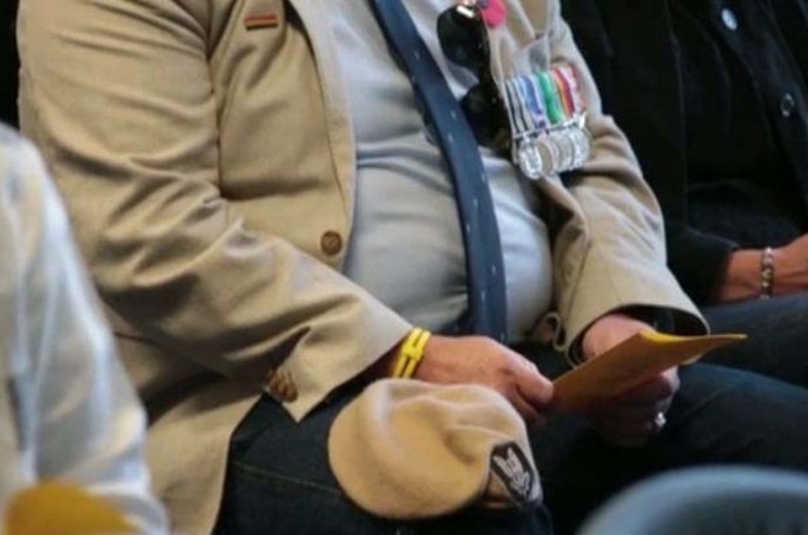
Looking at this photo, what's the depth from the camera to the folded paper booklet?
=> about 2.61 m
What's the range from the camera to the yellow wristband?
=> about 2.66 m
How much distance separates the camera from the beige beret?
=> about 2.44 m
